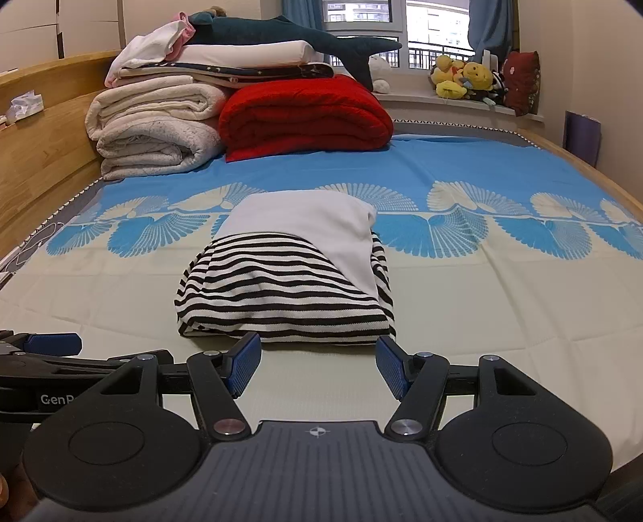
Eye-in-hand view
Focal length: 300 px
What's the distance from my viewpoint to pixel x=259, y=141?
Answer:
956 millimeters
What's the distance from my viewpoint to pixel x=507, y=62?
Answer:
1177 millimeters
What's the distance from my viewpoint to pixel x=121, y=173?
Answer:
983 millimeters
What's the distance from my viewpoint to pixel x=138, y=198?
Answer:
802 millimeters
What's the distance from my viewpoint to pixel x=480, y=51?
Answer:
1384 millimeters
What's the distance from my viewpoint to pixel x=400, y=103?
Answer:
1291 millimeters
